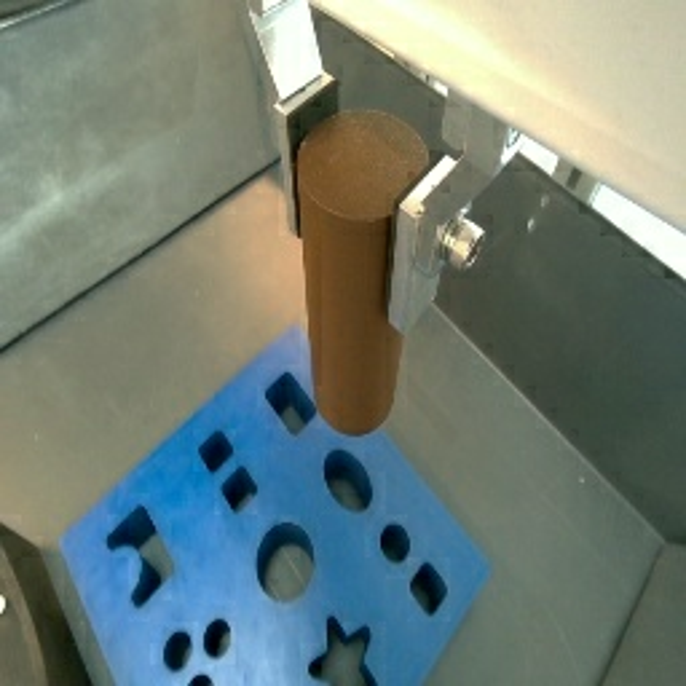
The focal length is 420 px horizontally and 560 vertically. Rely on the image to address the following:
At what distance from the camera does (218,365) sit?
437mm

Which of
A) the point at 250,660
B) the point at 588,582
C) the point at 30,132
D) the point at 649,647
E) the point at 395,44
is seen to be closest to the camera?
the point at 395,44

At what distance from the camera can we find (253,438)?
0.344 m

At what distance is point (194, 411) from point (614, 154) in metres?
0.400

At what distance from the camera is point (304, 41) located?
124 mm

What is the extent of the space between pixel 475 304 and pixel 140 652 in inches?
14.49

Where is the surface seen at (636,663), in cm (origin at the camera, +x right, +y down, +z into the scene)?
(22.2, 17.8, 30.7)

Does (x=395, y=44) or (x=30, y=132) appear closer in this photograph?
(x=395, y=44)

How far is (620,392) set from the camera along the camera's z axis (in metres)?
0.352

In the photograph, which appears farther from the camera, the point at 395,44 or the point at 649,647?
the point at 649,647

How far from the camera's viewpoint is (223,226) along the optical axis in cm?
52.6

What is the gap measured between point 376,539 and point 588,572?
194 millimetres

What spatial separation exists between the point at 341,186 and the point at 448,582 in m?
0.260

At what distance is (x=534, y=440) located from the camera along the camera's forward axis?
0.408 m

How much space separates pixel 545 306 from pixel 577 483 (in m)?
0.130

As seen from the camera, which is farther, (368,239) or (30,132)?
(30,132)

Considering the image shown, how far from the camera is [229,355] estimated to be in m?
0.443

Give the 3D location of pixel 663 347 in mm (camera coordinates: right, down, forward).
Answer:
(249, 2, 315)

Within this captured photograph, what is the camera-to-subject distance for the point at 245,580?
296mm

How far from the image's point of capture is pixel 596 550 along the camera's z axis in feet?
1.191

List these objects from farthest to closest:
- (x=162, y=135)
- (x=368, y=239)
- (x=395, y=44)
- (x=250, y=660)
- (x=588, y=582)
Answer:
(x=162, y=135) > (x=588, y=582) > (x=250, y=660) > (x=368, y=239) > (x=395, y=44)

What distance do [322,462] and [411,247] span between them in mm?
247

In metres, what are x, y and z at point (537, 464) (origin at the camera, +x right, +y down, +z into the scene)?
(0.193, 0.087, 0.397)
